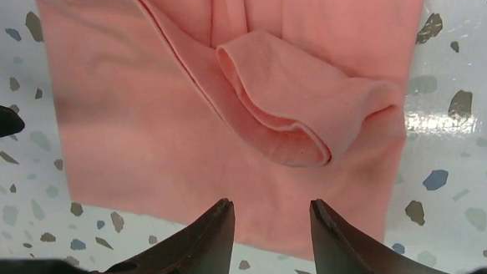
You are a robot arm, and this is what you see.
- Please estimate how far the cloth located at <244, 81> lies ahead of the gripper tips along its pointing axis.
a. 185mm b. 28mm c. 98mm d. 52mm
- d
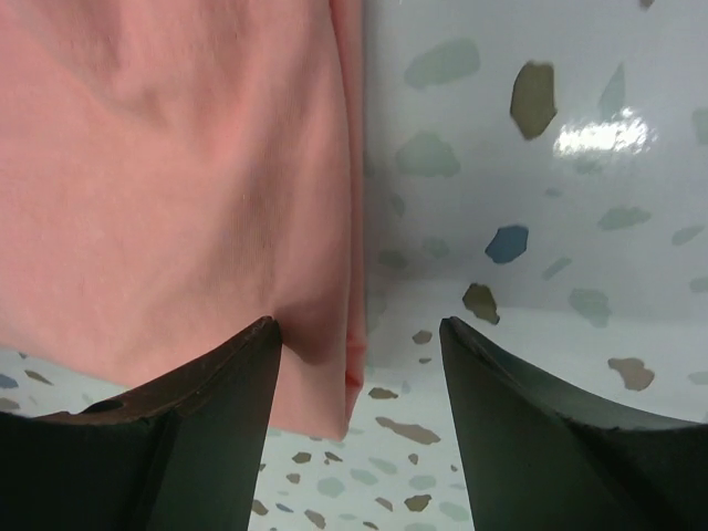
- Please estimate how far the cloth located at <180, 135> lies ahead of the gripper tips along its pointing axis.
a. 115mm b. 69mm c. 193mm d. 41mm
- d
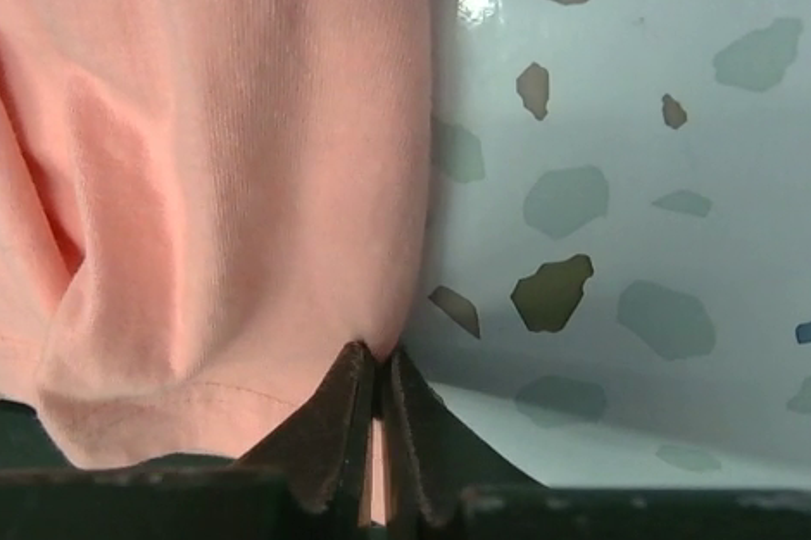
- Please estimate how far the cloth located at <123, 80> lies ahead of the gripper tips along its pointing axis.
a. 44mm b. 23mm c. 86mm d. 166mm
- b
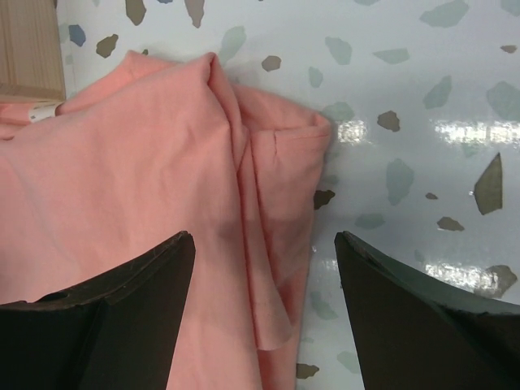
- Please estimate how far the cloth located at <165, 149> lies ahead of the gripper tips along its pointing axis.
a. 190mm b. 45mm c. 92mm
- b
